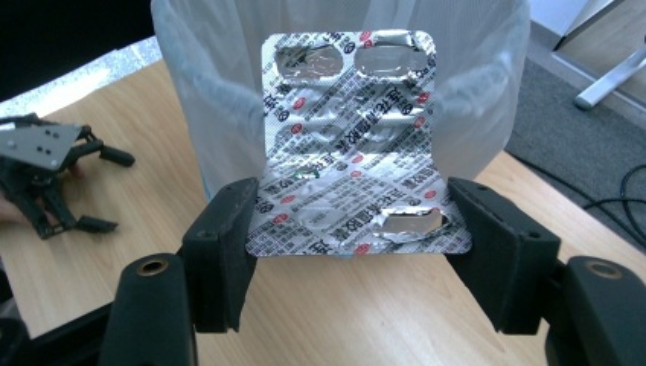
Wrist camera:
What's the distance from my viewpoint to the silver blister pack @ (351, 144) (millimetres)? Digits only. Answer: 96
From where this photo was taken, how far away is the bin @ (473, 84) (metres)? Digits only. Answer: 0.16
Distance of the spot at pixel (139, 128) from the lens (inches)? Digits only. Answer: 19
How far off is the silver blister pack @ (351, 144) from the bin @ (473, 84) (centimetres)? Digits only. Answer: 10
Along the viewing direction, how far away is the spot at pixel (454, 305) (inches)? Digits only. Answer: 14
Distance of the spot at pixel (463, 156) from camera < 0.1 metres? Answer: no
